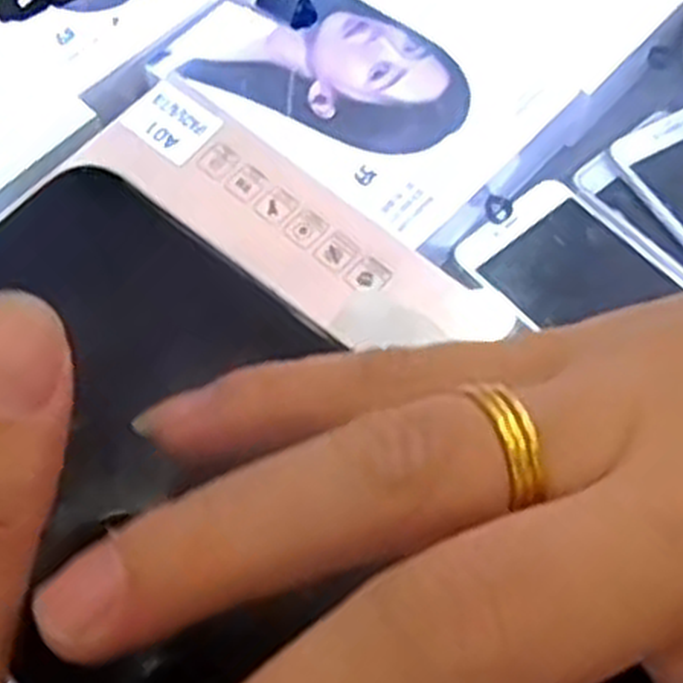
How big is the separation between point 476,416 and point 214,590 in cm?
3.7

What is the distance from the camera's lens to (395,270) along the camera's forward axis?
0.42 m

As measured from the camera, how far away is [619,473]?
0.372ft

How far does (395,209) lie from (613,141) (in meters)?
0.15

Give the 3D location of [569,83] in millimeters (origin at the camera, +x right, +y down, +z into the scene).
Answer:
(112, -129, 508)

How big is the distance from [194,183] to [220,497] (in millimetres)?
347

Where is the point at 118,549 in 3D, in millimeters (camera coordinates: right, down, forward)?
(-26, 24, 111)

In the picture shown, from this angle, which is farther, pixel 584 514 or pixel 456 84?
pixel 456 84

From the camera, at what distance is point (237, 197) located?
44.2 cm

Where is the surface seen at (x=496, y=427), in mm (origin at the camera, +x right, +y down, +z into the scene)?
(18, 10, 119)

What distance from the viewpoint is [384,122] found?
1.627ft

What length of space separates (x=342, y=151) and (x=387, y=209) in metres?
0.04

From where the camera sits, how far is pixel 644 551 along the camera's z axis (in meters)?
0.11

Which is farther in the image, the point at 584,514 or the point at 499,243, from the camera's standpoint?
the point at 499,243

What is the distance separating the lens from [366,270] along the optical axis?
0.42m

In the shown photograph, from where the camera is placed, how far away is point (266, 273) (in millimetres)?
420

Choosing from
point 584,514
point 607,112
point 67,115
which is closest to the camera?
point 584,514

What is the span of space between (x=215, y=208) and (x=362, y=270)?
7.3cm

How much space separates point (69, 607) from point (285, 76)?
0.43 m

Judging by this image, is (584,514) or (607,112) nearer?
(584,514)

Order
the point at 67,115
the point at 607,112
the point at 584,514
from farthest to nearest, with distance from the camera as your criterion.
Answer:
the point at 607,112 → the point at 67,115 → the point at 584,514

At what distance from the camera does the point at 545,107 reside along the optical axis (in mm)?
516

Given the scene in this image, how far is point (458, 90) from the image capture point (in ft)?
1.65
